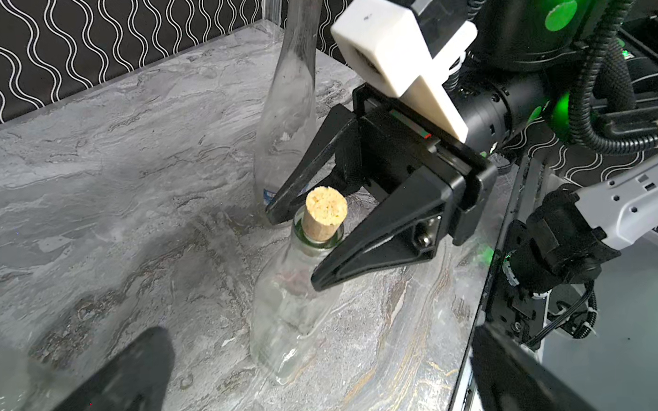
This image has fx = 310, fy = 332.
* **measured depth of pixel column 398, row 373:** 39.8 cm
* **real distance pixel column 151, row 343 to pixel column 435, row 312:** 41.8 cm
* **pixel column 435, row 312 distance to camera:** 44.9 cm
